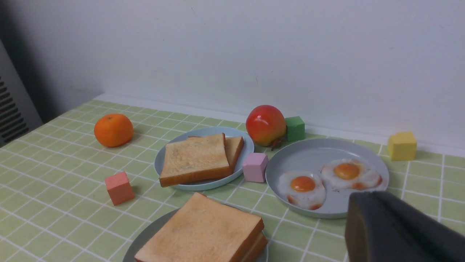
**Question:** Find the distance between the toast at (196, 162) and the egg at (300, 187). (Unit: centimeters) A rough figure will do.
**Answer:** Around 18 cm, point to point.

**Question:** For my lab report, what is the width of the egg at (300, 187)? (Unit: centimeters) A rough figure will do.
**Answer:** About 8 cm, judging by the image.

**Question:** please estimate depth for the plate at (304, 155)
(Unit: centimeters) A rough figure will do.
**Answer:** It's roughly 59 cm from the lens.

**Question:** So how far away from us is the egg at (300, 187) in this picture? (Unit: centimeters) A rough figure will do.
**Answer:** Approximately 51 cm.

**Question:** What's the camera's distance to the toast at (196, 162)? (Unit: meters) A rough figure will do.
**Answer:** The toast at (196, 162) sits about 0.56 m away.

